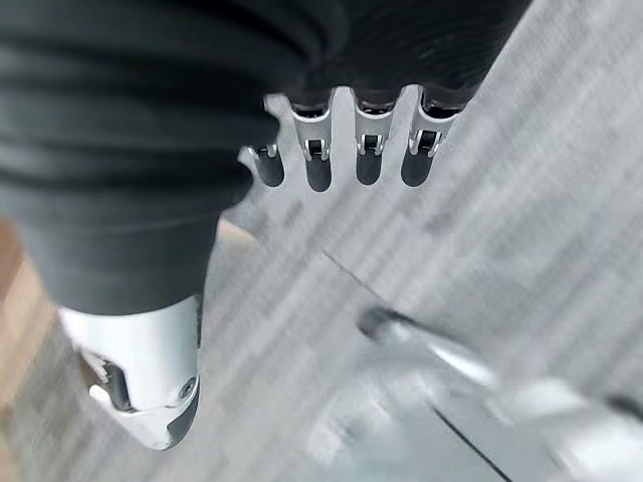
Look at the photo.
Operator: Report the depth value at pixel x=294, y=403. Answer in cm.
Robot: 72 cm
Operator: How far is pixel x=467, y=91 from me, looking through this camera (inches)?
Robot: 4 in
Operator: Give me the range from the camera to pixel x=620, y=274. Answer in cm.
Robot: 49 cm
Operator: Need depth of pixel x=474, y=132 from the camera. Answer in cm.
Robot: 56 cm
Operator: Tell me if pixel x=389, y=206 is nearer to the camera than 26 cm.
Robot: No
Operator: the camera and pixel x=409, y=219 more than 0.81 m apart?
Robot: No
